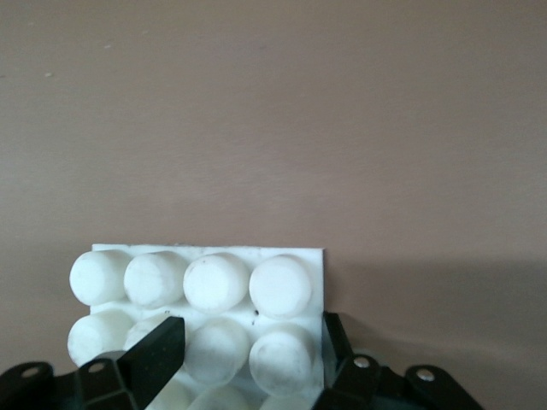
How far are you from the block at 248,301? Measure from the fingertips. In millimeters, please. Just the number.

20

